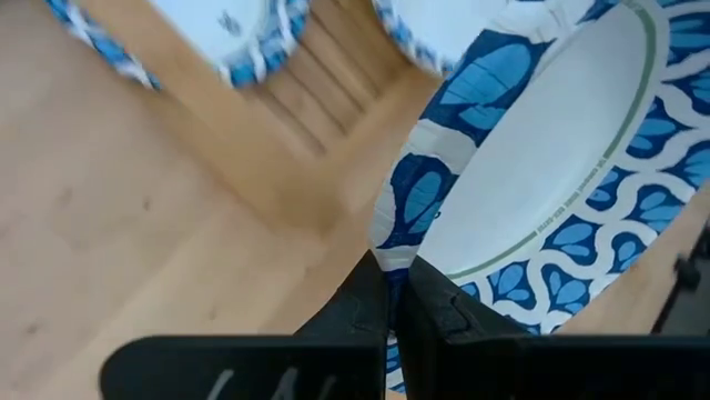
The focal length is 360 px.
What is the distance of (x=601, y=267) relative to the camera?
0.17 metres

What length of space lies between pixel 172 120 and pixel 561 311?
0.916 ft

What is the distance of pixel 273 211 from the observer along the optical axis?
30.5 cm

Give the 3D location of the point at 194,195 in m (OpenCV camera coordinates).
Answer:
(-0.130, -0.007, 0.284)

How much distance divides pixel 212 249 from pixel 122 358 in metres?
0.27

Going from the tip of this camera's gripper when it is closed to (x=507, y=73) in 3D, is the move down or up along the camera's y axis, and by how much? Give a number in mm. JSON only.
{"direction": "up", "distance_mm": 43}

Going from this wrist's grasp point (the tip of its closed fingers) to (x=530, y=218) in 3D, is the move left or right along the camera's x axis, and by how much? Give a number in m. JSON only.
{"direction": "right", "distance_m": 0.068}

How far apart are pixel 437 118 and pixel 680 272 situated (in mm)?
623

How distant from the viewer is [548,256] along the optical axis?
6.69 inches

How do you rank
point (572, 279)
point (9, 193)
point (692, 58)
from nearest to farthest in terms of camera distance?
point (692, 58) → point (572, 279) → point (9, 193)

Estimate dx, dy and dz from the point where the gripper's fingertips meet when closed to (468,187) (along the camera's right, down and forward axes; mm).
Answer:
(31, -25, 25)

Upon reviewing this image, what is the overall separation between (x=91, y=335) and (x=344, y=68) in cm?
29.3

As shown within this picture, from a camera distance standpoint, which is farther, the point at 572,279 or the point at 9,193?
the point at 9,193

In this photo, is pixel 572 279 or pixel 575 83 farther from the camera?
pixel 572 279

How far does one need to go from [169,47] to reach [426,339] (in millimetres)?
297

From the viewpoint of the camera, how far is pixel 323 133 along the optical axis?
31.9 centimetres

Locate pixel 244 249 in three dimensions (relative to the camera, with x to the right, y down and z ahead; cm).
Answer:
(-9.4, 3.8, 29.7)

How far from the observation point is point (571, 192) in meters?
0.16

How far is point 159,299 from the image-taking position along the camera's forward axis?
0.897 ft

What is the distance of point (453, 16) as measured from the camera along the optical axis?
0.35 meters

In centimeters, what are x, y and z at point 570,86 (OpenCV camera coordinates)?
(7.6, -4.2, 12.7)

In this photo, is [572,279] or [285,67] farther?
[285,67]

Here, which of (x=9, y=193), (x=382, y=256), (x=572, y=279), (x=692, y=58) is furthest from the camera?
(x=9, y=193)

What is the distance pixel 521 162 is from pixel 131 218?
10.58 inches

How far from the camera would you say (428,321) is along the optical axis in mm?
67

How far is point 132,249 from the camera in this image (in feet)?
0.88

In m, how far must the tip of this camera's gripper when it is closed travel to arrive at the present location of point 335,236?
0.22
